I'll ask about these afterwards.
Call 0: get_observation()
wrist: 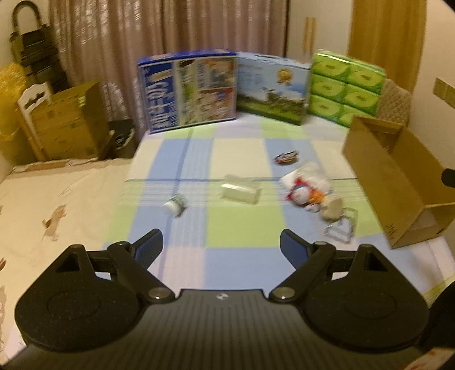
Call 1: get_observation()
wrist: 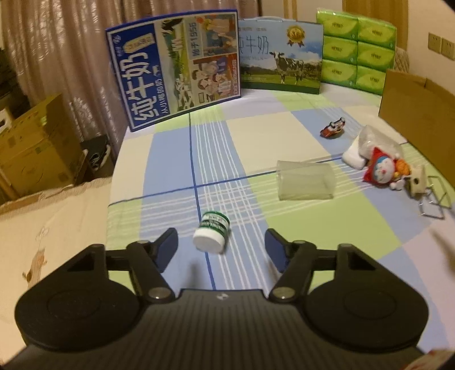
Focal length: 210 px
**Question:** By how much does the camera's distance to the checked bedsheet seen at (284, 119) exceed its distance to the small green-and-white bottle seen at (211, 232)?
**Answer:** Something like 21.0cm.

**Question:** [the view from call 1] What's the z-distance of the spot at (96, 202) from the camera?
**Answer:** The spot at (96, 202) sits about 66.1cm away.

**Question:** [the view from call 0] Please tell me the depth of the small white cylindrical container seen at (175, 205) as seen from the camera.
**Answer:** Estimated at 38.3cm.

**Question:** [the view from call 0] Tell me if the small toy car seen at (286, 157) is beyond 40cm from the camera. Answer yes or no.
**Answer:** Yes

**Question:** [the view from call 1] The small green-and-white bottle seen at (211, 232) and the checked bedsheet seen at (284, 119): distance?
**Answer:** About 30.2cm, straight-line.

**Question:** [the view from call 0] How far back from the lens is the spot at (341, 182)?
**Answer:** Approximately 46.7cm.

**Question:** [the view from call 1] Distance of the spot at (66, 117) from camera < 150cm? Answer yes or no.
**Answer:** Yes

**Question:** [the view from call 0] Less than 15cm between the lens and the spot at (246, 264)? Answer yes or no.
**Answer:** No

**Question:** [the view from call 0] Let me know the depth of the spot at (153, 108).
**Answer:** 55.7cm, roughly.

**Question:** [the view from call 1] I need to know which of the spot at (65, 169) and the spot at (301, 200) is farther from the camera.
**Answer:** The spot at (65, 169) is more distant.

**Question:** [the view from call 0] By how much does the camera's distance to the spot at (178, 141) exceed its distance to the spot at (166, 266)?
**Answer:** Around 26.9cm, I think.

